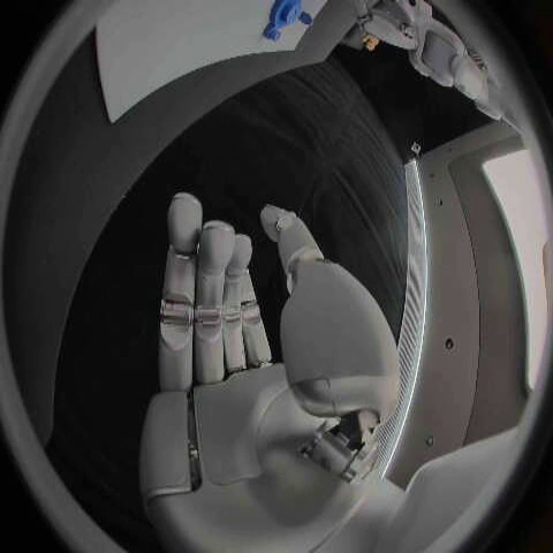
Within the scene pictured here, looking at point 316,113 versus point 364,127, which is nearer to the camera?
point 316,113

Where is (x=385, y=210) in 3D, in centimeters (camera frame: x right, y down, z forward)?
(111.2, -52.2, 123.6)

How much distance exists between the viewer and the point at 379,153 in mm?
1377

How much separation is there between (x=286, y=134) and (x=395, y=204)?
1504 mm

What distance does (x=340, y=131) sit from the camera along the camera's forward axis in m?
1.031

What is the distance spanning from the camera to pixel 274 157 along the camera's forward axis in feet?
2.346

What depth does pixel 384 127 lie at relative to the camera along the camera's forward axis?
1.704 meters

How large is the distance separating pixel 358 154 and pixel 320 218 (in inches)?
33.86

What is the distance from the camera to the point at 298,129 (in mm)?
816

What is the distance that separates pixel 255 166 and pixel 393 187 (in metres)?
1.821

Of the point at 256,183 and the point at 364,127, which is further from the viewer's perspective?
the point at 364,127

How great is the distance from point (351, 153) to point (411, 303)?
136.4cm

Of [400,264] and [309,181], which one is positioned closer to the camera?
[309,181]

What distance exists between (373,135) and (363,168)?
2.760ft

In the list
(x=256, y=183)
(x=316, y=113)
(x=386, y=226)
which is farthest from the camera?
(x=386, y=226)

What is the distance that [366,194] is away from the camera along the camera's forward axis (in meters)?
1.091

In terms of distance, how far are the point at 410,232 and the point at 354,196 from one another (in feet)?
4.255

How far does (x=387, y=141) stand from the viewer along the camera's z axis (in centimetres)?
165.0

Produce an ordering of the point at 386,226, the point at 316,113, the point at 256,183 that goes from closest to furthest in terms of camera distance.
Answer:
the point at 256,183, the point at 316,113, the point at 386,226

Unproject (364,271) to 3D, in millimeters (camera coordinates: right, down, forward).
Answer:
(644, -30, 970)

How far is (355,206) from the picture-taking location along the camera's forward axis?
99.2 centimetres

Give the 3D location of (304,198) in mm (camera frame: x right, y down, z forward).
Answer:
(175, -335, 784)

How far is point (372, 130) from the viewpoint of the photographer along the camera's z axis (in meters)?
1.404
